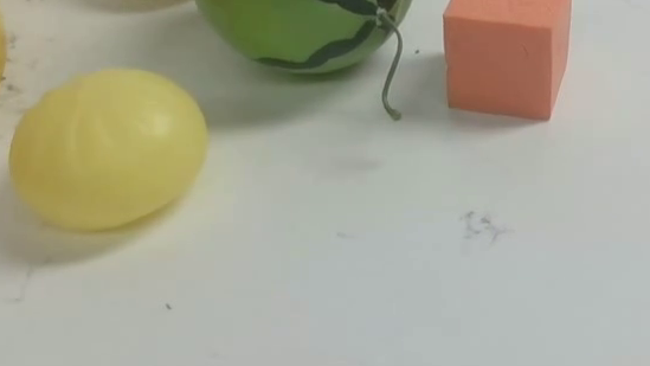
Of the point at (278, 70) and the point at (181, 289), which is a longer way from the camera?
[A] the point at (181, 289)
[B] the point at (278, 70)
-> B
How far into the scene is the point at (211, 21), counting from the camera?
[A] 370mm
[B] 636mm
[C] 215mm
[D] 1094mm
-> A
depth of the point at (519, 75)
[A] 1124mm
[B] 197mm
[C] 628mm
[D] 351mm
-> D
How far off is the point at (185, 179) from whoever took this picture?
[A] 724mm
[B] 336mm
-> B
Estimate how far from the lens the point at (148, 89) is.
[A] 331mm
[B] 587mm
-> A
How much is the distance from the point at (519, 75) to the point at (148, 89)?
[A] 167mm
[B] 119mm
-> B
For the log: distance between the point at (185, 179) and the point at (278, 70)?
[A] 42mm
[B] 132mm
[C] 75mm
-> C
